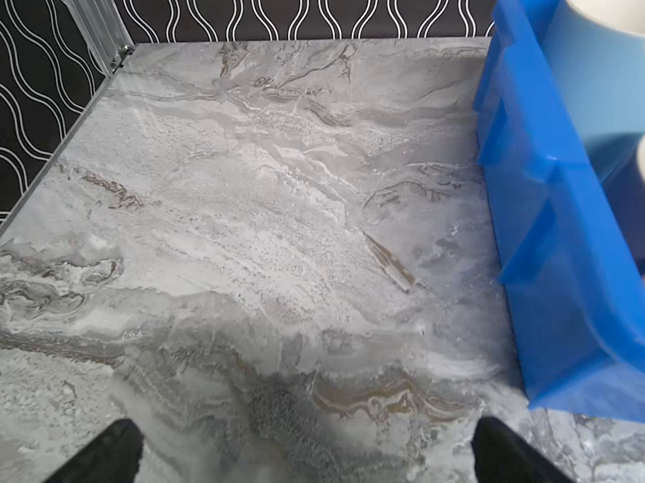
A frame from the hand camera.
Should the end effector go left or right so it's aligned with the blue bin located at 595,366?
right
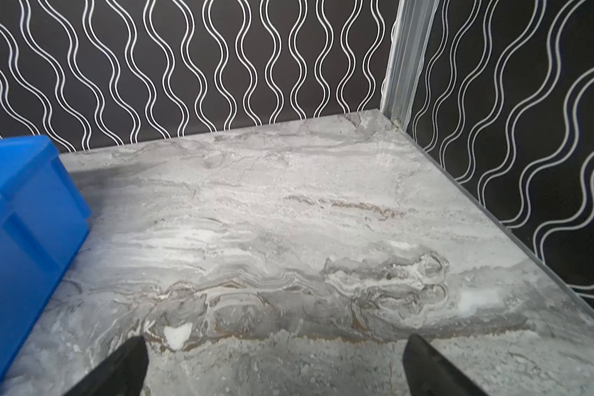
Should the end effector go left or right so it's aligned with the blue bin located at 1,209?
left
